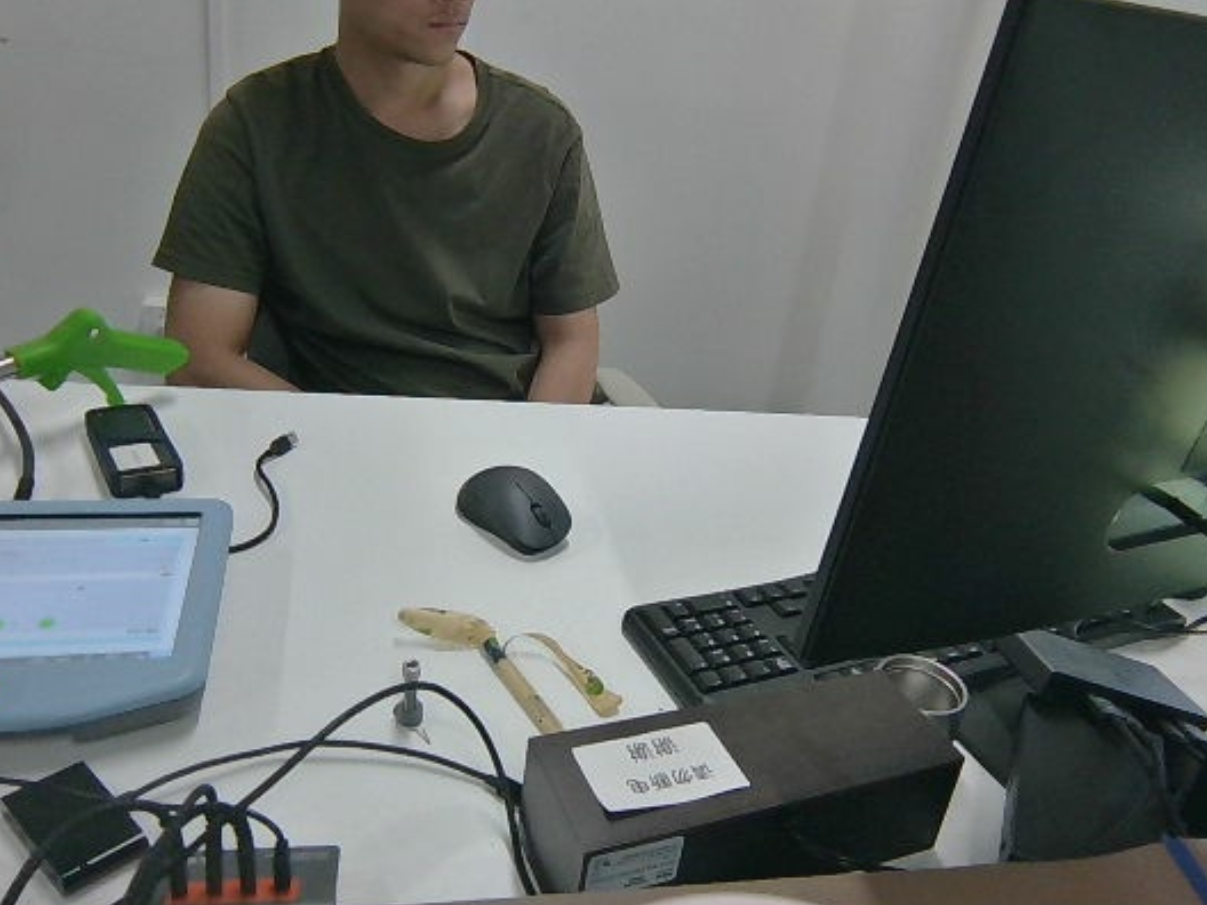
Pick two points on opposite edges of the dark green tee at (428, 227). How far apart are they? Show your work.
Physical size ≈ 49.0 cm
Edges: (171, 208), (604, 241)
Size in the image = √((604 − 171)² + (241 − 208)²) = 434 px
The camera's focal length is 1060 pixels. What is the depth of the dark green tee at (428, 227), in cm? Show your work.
Depth = focal length × physical size ÷ size in the image = 1060 × 49.0 ÷ 434 = 119.7 cm
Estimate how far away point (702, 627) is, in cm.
73.9
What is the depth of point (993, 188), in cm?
40.9
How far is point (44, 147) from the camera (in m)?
1.979
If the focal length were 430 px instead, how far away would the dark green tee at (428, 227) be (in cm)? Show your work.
Depth = focal length × physical size ÷ size in the image = 430 × 49.0 ÷ 434 = 48.5 cm
